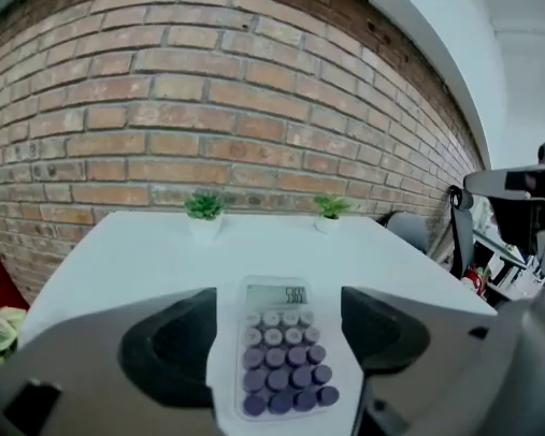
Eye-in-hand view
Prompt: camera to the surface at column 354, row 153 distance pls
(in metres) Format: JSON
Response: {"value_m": 0.427}

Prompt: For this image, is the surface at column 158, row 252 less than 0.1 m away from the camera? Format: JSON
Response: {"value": false}

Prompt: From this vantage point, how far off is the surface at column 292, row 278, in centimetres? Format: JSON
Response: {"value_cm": 25.0}

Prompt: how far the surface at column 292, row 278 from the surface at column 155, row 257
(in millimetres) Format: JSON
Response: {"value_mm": 226}

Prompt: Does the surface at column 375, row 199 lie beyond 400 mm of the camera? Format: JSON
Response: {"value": true}

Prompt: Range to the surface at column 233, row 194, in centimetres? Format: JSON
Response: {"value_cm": 38.6}

